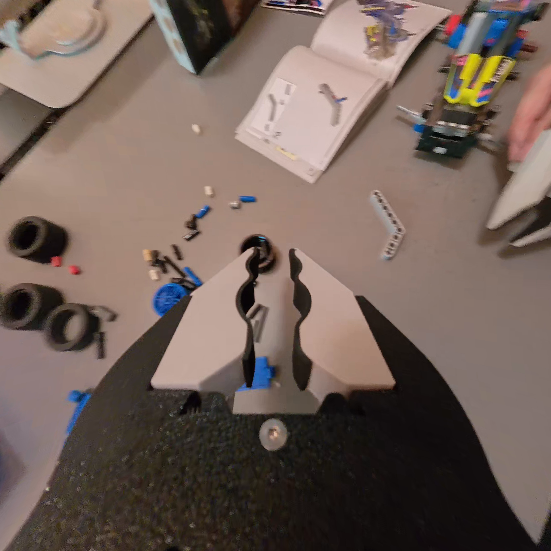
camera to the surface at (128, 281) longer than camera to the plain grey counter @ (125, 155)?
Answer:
No
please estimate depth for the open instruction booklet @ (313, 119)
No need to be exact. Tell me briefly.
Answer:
Close to 23 cm.
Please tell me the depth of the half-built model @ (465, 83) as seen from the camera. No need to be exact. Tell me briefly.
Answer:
Depth: 18 cm.
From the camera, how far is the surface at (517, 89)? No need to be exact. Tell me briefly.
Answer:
I'd estimate 23 cm.
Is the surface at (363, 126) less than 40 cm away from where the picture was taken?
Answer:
Yes
